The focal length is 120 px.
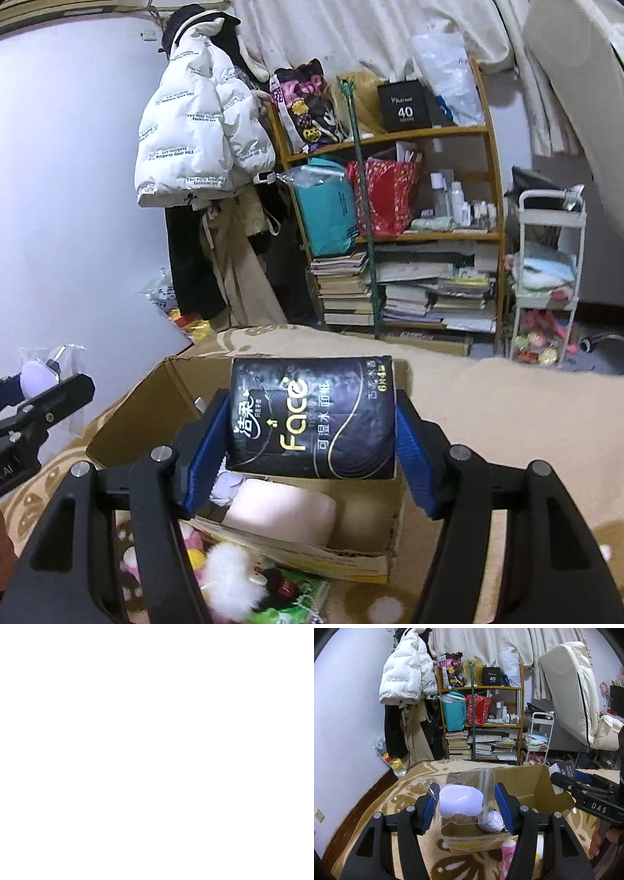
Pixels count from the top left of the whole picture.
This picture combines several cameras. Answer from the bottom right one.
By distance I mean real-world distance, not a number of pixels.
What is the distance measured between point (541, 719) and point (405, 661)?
101.5cm

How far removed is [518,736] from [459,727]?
53.4cm

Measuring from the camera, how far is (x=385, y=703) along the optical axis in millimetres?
573

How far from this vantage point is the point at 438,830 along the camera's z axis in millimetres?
238

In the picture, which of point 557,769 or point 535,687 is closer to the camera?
point 557,769

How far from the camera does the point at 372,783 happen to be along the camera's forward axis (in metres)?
0.850

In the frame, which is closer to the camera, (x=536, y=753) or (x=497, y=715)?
(x=497, y=715)

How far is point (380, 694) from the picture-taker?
1.650 ft

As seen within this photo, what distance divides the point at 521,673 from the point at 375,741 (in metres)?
1.374

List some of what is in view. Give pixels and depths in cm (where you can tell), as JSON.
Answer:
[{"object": "crowded bookshelf", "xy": [480, 721], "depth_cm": 96.6}, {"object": "leaning mattress", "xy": [569, 694]}, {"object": "beige patterned blanket", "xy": [411, 792], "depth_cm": 35.8}, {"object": "hanging white jacket", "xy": [405, 674], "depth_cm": 54.5}, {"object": "open cardboard box", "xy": [525, 783], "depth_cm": 28.3}, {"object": "clear zip bag", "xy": [486, 781]}]

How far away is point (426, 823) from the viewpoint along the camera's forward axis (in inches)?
2.77

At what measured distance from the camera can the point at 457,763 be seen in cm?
51.3

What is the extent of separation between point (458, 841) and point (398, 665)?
88.4 centimetres

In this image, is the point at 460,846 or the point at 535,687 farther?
the point at 535,687

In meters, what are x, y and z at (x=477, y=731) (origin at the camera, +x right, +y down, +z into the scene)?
(0.094, -0.211, 1.067)

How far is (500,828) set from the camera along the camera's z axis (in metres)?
0.193

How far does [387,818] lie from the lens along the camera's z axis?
0.206 ft

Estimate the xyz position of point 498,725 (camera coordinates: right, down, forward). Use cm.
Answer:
(26.1, -24.3, 96.1)
